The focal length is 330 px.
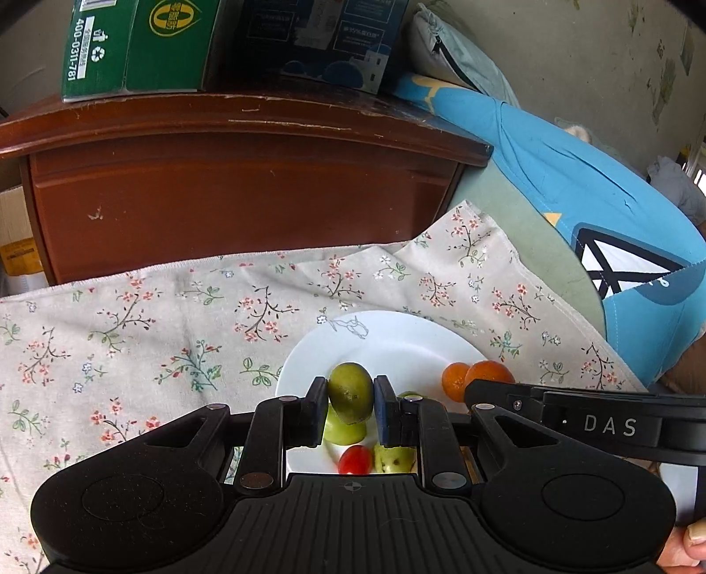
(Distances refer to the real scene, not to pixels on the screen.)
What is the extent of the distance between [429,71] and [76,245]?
1.666ft

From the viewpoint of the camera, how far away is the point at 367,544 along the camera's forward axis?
4.4 centimetres

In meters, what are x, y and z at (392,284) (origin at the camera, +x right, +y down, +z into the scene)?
(0.041, -0.023, 0.354)

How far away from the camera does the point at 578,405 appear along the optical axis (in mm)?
96

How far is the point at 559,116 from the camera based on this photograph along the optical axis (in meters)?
0.787

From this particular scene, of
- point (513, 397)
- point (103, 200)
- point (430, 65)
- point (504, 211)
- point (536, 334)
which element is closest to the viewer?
point (513, 397)

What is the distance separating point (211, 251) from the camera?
29.4 cm

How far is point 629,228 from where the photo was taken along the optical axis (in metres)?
0.210

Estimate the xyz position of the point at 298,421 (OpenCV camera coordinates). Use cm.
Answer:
(-1.9, 3.9, 10.6)

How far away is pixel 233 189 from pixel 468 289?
280 millimetres

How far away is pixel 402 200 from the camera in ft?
1.162

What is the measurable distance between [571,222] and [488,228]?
0.312 feet

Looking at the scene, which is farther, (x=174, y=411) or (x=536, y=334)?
(x=536, y=334)

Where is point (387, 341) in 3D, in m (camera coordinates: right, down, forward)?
(0.029, 0.032, 0.286)

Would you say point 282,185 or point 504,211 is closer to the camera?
point 282,185

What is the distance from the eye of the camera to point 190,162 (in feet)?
0.724

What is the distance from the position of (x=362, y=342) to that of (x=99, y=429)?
0.218 meters

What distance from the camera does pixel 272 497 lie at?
5.5 centimetres

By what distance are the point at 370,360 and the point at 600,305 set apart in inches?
8.72

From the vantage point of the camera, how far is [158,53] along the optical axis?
0.141m

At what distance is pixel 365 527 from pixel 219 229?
286 millimetres

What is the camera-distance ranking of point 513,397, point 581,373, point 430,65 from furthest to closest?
1. point 430,65
2. point 581,373
3. point 513,397

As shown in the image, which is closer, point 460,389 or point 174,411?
point 174,411
